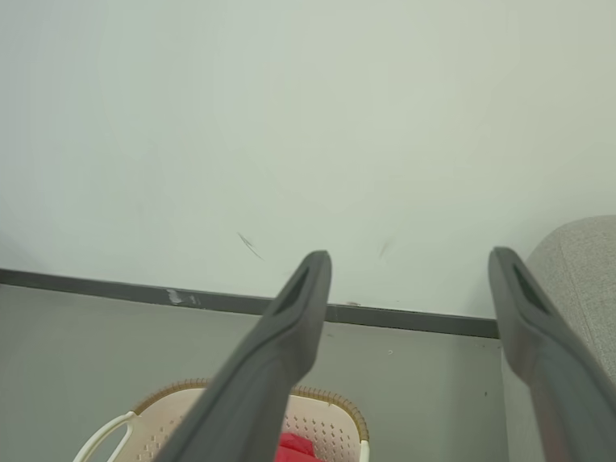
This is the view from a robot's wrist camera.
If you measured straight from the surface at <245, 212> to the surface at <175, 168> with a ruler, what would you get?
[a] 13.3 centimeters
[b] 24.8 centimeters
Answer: a
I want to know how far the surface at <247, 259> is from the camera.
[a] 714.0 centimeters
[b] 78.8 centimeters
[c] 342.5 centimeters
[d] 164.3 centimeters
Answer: b
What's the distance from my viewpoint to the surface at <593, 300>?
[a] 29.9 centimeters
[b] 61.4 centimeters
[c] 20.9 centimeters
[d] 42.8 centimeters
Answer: a
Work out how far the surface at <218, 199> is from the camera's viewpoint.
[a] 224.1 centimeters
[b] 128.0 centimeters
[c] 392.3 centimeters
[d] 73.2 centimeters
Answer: d
